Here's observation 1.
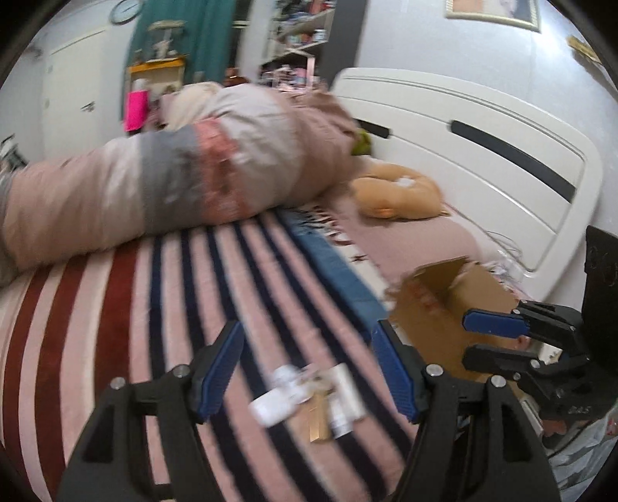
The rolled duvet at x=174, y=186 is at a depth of forty-five centimetres.
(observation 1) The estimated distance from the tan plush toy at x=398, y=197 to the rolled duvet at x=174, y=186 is fifty-four centimetres.
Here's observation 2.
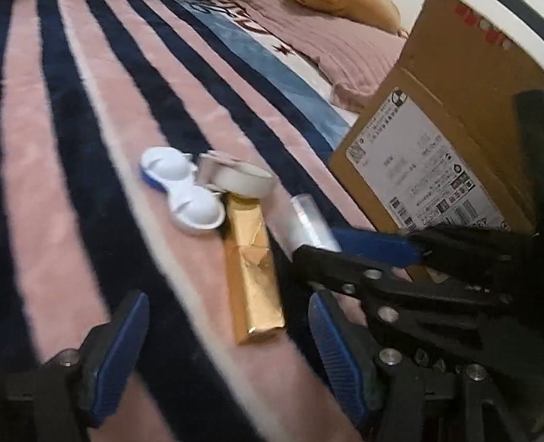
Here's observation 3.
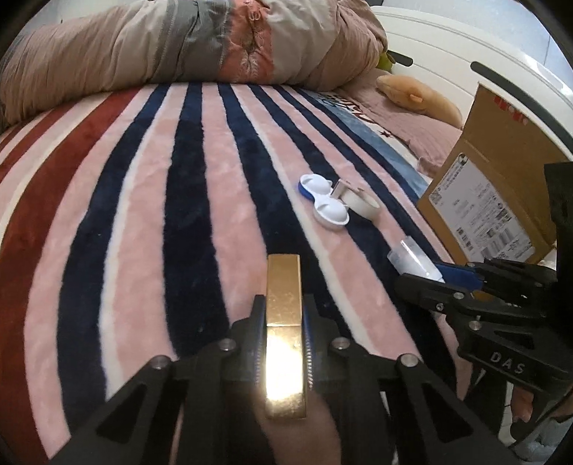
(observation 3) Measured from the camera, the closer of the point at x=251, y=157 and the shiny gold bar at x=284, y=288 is the shiny gold bar at x=284, y=288.
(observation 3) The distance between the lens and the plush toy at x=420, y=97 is forty centimetres.
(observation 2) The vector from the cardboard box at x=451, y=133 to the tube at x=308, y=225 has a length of eleven centimetres.
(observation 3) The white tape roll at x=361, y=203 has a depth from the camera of eighteen centimetres.
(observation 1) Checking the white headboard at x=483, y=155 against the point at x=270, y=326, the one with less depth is the point at x=270, y=326.
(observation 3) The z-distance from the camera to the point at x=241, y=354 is seven centimetres.
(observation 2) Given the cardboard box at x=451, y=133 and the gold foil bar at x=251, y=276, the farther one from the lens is the cardboard box.
